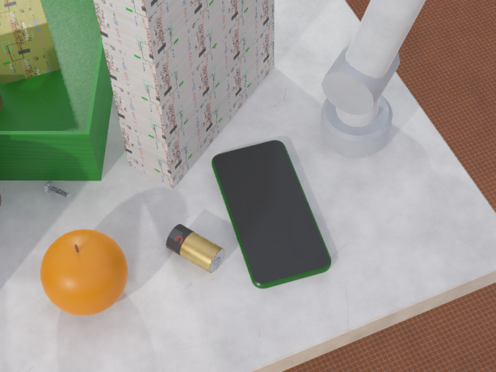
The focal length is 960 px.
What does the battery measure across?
Roughly 2.5 cm.
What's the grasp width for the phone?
Close to 7.8 cm.
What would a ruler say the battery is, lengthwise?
close to 5.5 cm
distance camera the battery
88.2 cm, roughly.
